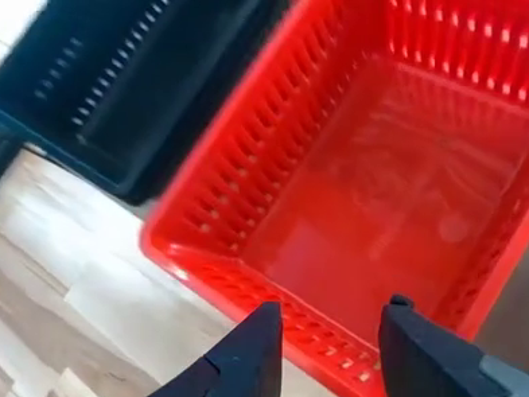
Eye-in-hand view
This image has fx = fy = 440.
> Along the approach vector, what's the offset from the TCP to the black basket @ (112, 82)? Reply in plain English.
The black basket is 7.1 inches ahead.
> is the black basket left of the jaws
Yes.
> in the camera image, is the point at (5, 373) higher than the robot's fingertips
No.
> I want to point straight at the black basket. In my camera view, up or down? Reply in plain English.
Head up to aim at the black basket.
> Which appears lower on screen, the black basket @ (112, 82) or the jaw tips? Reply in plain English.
In the camera image, the jaw tips appear lower than the black basket @ (112, 82).
